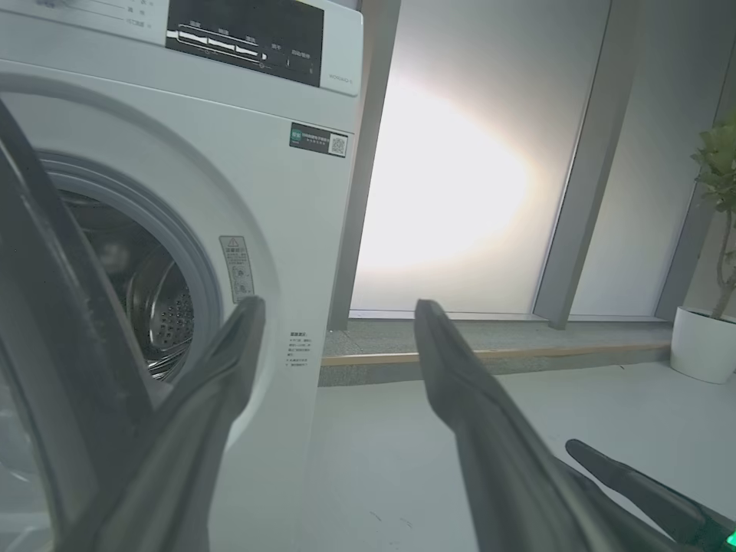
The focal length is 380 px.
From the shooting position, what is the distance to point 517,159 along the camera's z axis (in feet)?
5.834

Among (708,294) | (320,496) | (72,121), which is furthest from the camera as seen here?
(708,294)

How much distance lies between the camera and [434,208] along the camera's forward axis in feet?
5.499

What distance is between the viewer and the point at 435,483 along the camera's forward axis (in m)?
0.953

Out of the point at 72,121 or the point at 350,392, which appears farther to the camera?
the point at 350,392

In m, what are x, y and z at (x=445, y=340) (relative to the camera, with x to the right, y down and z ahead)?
(0.017, 0.015, 0.088)

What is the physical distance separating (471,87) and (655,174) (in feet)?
4.310

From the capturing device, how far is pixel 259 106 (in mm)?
380

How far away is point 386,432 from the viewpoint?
3.670 ft

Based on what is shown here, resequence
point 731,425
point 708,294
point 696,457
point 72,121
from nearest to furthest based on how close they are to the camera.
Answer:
point 72,121 → point 696,457 → point 731,425 → point 708,294

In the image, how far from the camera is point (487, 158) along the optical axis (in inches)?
67.46

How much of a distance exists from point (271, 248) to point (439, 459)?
34.20 inches

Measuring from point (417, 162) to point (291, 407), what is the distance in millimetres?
1302

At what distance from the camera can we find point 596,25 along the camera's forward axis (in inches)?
68.73

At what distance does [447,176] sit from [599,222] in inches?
38.97

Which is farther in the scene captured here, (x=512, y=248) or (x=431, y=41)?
(x=512, y=248)

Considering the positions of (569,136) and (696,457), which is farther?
(569,136)

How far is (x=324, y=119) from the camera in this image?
410mm

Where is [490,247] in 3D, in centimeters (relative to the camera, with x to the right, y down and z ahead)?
(57.9, -13.7, 185.4)

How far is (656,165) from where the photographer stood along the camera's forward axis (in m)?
2.137

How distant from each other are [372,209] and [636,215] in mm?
1613

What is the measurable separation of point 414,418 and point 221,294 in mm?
943

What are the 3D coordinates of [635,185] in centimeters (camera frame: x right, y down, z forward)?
(145.6, -49.5, 211.0)
